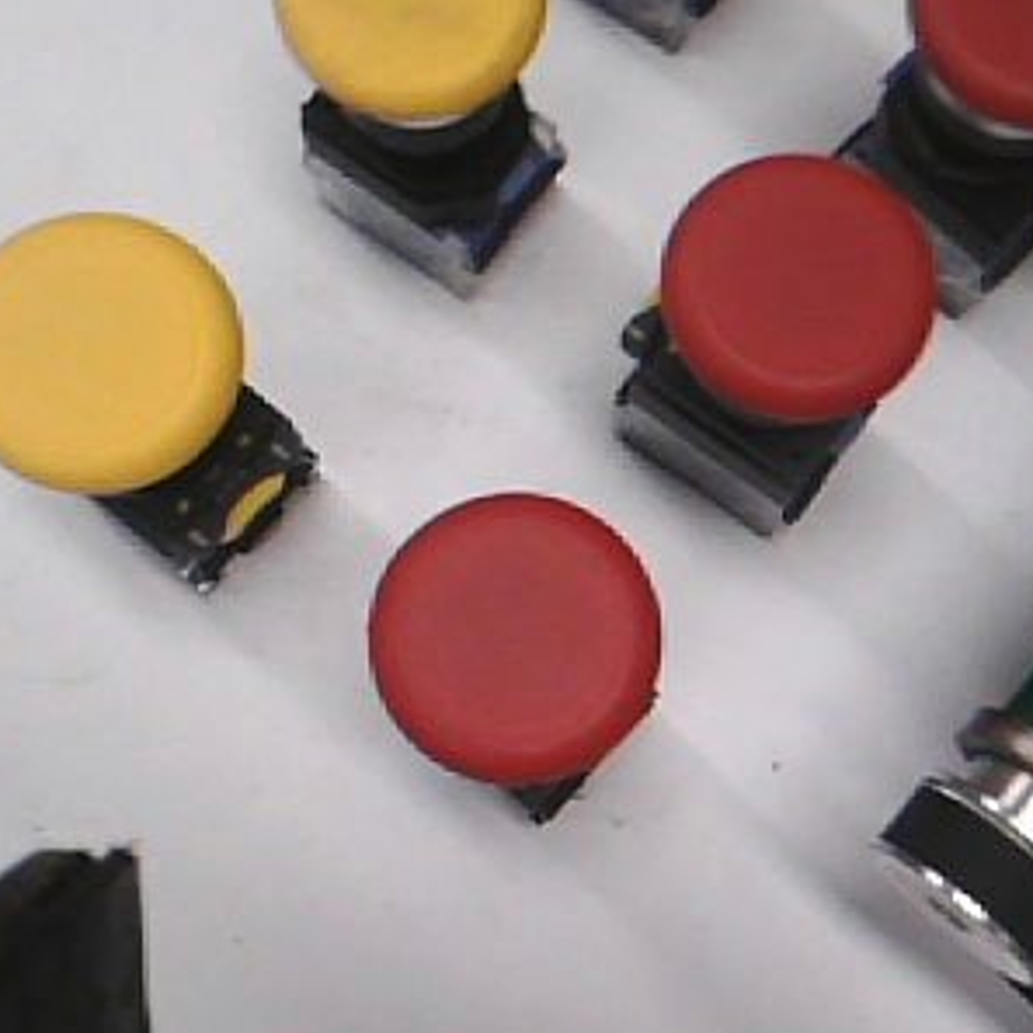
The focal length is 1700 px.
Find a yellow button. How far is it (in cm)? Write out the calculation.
Position in the image: (95, 349)
Endpoints: (93, 213), (93, 492)
Size in pixels = 492 - 213 = 279 px
Physical size ≈ 3.8 cm
Distance = focal length * physical size / size in pixels = 1700 * 3.8 / 279 = 23.2 cm
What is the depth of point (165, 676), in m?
0.289
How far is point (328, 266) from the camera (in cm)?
30.5
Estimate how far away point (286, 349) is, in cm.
30.2
